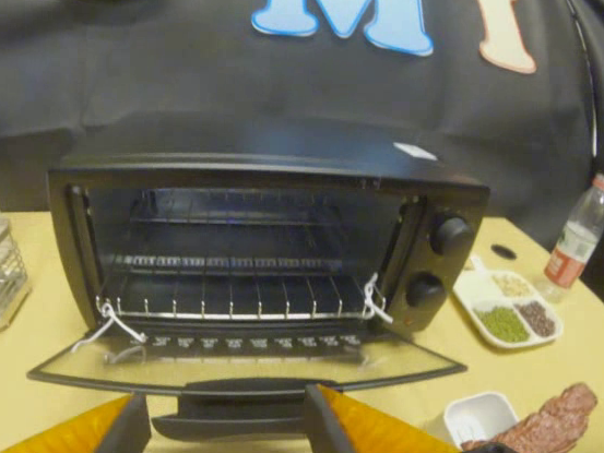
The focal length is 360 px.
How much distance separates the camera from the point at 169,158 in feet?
0.730

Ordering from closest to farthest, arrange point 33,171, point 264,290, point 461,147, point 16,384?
point 16,384 < point 264,290 < point 33,171 < point 461,147

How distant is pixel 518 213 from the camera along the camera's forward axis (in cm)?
78.6

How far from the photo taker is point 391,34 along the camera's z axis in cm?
53.6

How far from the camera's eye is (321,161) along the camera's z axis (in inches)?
10.08

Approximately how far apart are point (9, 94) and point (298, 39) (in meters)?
0.505

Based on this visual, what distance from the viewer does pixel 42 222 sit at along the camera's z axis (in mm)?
481

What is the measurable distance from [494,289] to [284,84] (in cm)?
48.6

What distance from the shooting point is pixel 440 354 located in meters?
0.333

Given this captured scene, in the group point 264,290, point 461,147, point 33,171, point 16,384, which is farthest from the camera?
point 461,147

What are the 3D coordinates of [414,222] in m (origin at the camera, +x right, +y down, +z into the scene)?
(0.094, -0.005, 0.279)

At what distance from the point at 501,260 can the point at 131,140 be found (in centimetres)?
59.2

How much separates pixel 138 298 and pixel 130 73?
16.13 inches

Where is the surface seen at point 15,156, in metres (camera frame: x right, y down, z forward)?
(-0.482, -0.149, 0.442)

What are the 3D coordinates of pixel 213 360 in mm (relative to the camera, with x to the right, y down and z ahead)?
(-75, 139, 288)

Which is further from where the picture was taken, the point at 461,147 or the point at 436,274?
the point at 461,147

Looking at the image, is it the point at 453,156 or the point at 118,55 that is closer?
the point at 118,55

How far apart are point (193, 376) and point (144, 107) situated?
467 millimetres

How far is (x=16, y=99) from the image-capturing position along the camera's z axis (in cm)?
40.1

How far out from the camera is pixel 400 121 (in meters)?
0.623

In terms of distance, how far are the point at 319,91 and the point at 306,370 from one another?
0.493m

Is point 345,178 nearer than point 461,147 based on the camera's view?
Yes

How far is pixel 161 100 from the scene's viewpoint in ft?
1.648
